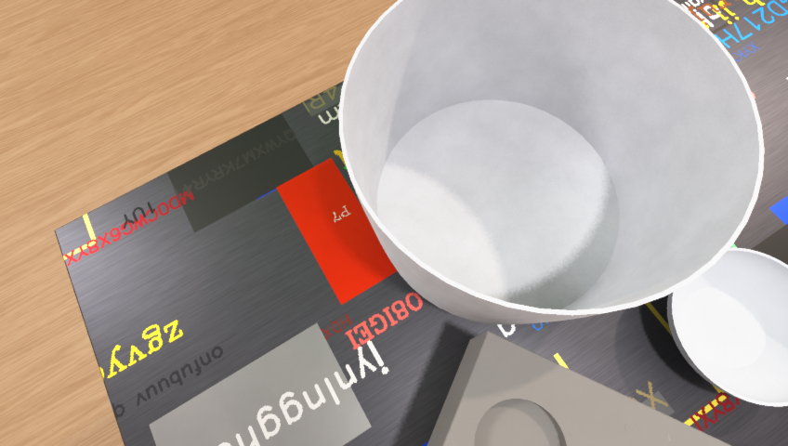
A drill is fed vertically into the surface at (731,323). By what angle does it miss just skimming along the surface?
90 degrees
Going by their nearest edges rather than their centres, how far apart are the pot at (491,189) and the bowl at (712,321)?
0.03 m
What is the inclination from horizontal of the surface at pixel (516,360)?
0 degrees
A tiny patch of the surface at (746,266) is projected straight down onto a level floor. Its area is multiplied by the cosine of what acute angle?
55 degrees
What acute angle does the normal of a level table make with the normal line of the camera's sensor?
20 degrees
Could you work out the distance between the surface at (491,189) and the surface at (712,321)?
0.16 m
